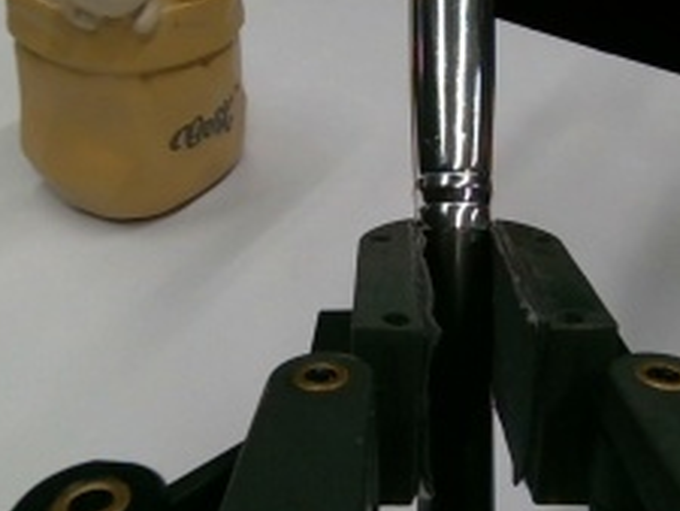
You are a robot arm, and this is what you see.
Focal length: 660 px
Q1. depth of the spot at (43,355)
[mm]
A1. roughly 210mm

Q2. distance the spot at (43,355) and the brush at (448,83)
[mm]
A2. roughly 168mm

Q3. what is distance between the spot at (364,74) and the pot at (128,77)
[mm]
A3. roughly 170mm

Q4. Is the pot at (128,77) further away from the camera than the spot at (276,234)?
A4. no

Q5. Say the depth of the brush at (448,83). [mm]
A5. roughly 91mm

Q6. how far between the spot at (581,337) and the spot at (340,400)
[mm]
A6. roughly 28mm

